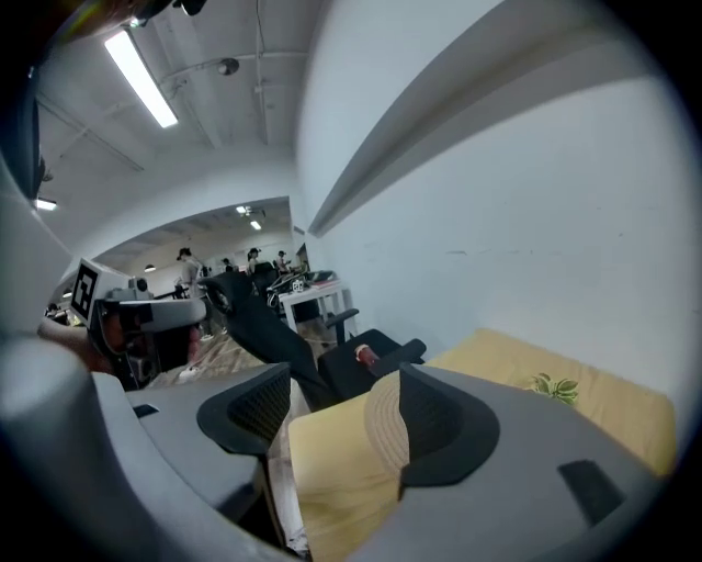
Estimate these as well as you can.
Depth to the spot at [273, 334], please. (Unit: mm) 589 millimetres
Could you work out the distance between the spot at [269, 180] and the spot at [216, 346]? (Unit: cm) 257.1 centimetres
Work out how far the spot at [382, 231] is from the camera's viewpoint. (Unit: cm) 86.9 centimetres
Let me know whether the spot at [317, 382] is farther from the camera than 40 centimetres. yes
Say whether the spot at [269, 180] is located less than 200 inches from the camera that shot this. yes
